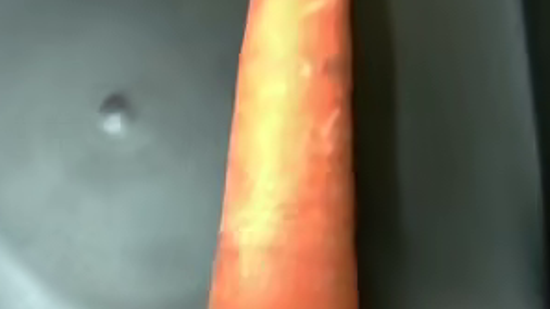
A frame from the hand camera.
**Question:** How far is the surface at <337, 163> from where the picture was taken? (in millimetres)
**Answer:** Approximately 106 millimetres.

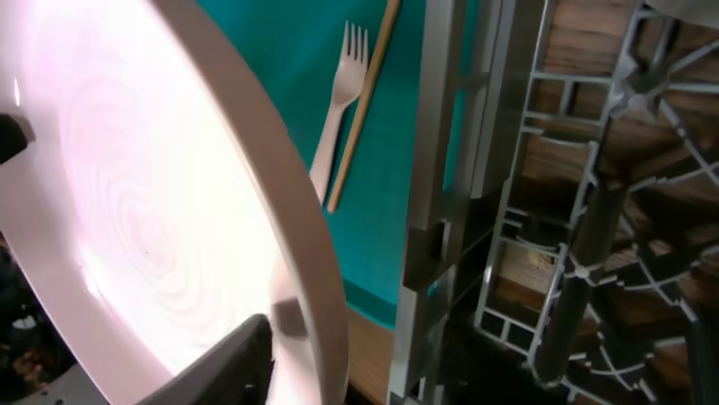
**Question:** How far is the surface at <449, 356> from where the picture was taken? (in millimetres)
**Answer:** Approximately 86 millimetres.

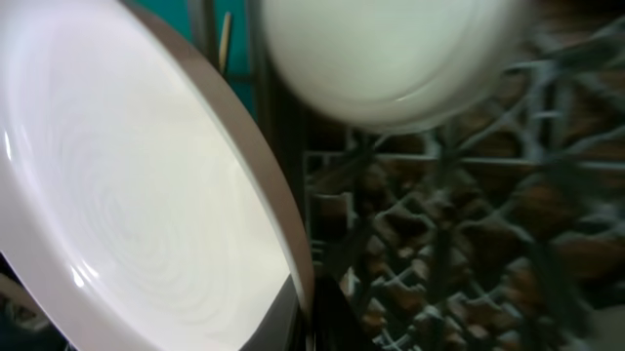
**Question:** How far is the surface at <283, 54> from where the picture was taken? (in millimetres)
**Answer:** Approximately 139 millimetres.

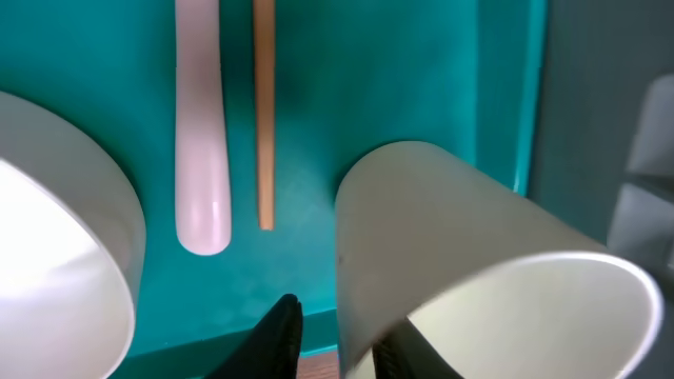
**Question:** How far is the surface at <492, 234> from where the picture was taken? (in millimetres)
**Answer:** Approximately 75 millimetres.

